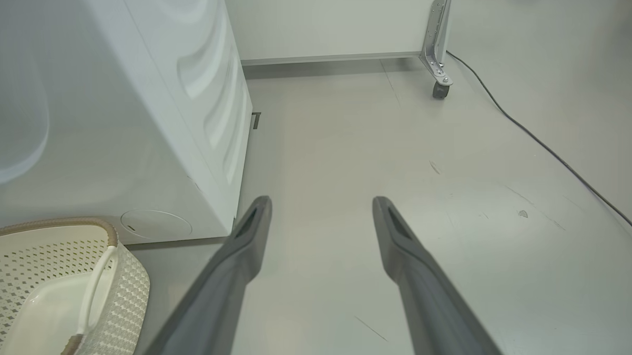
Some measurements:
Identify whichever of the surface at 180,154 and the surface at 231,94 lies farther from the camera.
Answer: the surface at 231,94
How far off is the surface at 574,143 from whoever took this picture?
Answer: 673 mm
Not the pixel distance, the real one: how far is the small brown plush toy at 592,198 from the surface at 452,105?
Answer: not in this picture
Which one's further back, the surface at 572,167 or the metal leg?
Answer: the metal leg
